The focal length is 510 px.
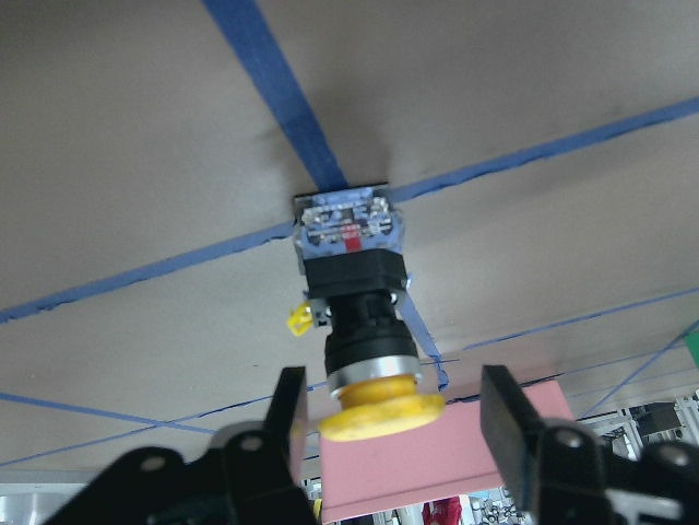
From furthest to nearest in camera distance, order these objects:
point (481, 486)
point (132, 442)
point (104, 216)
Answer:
point (481, 486), point (132, 442), point (104, 216)

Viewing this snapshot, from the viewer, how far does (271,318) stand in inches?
10.54

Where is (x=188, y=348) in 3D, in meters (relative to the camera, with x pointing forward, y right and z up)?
(0.284, -0.094, -0.049)

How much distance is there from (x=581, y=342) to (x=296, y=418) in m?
0.401

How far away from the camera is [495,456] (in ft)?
0.442

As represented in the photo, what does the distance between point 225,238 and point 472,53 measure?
107mm

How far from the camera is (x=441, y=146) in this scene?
0.163 m

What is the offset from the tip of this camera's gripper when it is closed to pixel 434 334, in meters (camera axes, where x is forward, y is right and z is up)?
(0.189, 0.040, -0.011)

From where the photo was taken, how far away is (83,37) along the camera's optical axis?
10.7 centimetres

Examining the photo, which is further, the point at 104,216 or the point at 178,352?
the point at 178,352

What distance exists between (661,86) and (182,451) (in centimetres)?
57.0

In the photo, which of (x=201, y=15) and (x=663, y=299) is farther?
(x=663, y=299)

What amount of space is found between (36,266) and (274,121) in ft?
0.356

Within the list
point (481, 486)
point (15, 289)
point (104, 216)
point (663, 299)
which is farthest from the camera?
point (481, 486)

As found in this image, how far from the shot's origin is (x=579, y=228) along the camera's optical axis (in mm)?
237

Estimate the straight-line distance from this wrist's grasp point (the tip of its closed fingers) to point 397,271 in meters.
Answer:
0.035

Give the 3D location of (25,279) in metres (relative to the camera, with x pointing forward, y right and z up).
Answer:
(0.188, -0.123, -0.007)

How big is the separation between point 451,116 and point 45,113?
0.107m

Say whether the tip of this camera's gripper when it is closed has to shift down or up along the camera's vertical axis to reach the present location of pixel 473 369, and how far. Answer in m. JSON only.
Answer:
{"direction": "down", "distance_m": 0.062}

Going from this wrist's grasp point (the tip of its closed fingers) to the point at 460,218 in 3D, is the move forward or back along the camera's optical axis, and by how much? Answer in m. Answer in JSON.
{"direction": "forward", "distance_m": 0.049}

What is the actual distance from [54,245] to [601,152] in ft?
0.634

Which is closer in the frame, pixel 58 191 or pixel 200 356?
pixel 58 191

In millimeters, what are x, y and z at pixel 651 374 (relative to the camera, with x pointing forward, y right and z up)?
(734, 422, -164)

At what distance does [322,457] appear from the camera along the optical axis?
2.043 feet

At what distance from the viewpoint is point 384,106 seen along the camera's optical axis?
0.467 ft

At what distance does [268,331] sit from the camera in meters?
0.284

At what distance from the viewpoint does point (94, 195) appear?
0.153 meters
